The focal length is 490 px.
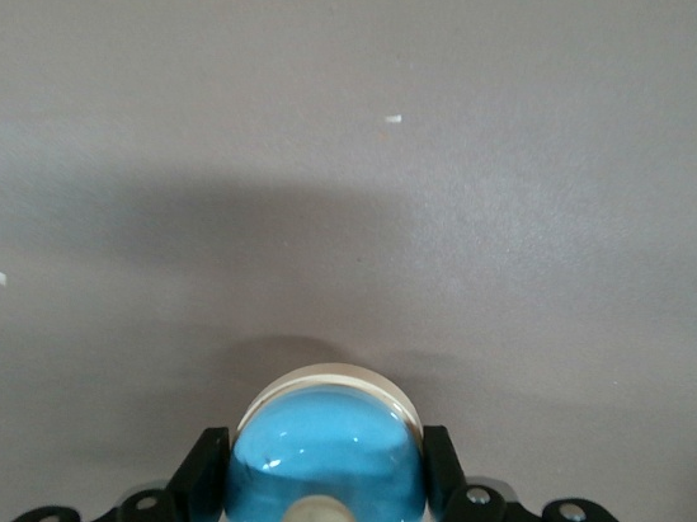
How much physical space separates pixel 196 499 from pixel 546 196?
0.157 meters

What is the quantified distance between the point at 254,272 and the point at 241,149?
47 millimetres

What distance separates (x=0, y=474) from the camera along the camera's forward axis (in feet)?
0.653

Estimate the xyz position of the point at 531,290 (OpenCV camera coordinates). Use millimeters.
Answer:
(72, 11, 191)

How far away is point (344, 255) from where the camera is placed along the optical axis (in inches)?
7.50

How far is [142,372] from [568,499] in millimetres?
158

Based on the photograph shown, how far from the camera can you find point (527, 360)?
0.193 m

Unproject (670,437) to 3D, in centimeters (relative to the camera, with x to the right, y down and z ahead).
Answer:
(13.1, 7.2, 19.5)

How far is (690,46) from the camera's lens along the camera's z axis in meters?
0.182

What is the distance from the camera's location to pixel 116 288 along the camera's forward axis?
0.632ft

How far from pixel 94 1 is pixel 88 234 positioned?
86 millimetres

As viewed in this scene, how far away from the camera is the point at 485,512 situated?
0.105m

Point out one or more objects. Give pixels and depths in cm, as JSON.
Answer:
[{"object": "blue round bell", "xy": [326, 471], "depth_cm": 12.7}]

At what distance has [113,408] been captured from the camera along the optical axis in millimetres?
196

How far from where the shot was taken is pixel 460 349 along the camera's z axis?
0.633 feet
